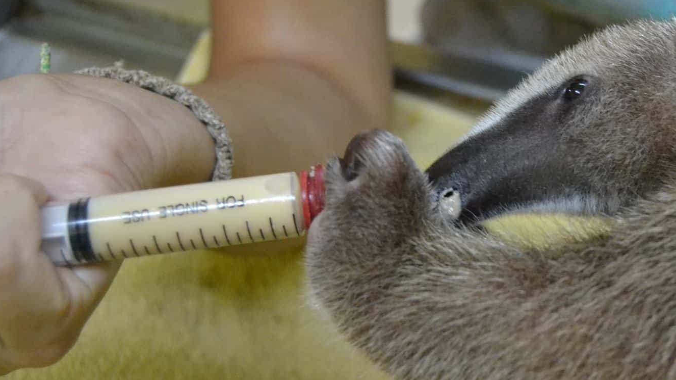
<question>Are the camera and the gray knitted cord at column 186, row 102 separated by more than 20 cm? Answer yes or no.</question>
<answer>Yes</answer>
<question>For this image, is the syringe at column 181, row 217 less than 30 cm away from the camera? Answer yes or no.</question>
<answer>No</answer>
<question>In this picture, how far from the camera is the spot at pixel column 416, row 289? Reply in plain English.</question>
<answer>The image puts the spot at pixel column 416, row 289 at a depth of 42.0 cm.</answer>
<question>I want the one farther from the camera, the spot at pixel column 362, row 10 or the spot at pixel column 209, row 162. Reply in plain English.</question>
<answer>Comparing the spot at pixel column 209, row 162 and the spot at pixel column 362, row 10, the more distant object is the spot at pixel column 362, row 10.</answer>
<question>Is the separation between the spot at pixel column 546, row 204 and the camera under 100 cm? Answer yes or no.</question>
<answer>Yes</answer>
